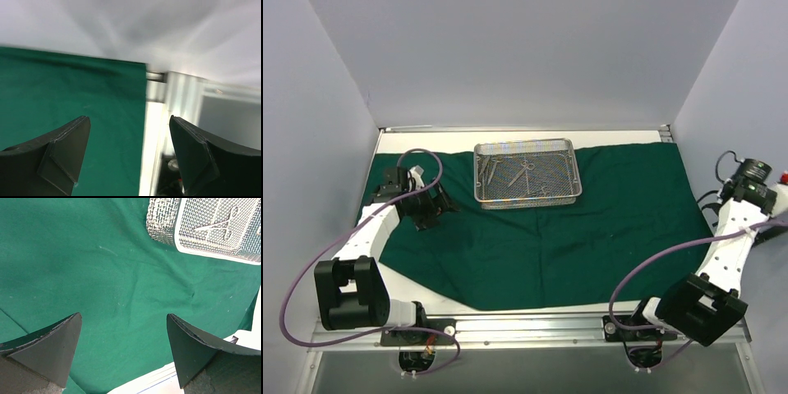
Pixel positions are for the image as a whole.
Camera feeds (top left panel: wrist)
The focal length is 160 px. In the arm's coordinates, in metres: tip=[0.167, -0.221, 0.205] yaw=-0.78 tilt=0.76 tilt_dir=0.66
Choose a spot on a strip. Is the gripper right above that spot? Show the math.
Strip: pixel (153, 135)
Going straight down, the gripper lands at: (116, 94)
Error right in the image ≈ 0.086 m
Error up in the image ≈ -0.095 m
Image right, in the arm's axes = (cos(yaw), sin(yaw)) = (cos(-0.78), sin(-0.78)) = (0.711, -0.703)
Image up, in the arm's axes = (-sin(yaw), cos(yaw)) = (0.703, 0.711)
Move = error right × image right + error up × image up = 0.086 × (0.711, -0.703) + (-0.095) × (0.703, 0.711) = (-0.006, -0.128) m
Target = tip + move = (0.167, -0.221) + (-0.006, -0.128) = (0.161, -0.349) m
Distance to move = √((-0.006)² + (-0.128)²) = 0.128 m
Lined up (within 0.02 m)? 0.128 ≥ 0.02, so no
